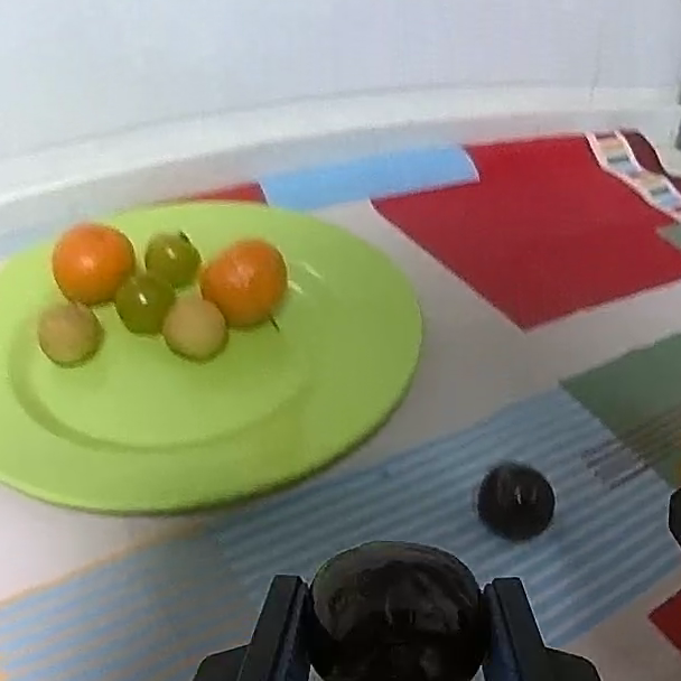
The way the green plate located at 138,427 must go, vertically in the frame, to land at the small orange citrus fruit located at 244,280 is up.
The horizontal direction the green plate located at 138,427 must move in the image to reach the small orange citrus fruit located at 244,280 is right.
